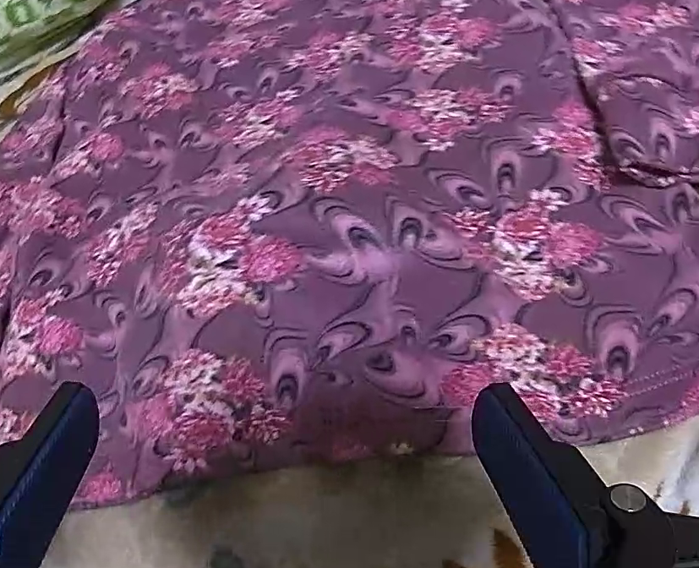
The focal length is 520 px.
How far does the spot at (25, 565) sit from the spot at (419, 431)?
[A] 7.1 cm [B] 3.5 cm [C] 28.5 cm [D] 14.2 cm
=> D
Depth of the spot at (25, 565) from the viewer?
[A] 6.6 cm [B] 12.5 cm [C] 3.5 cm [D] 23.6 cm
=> A
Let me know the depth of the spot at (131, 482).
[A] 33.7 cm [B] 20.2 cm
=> B
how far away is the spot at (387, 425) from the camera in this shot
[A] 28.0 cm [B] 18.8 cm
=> B
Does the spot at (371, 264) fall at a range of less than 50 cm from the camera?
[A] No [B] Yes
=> B
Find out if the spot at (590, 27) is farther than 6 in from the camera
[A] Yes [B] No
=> A
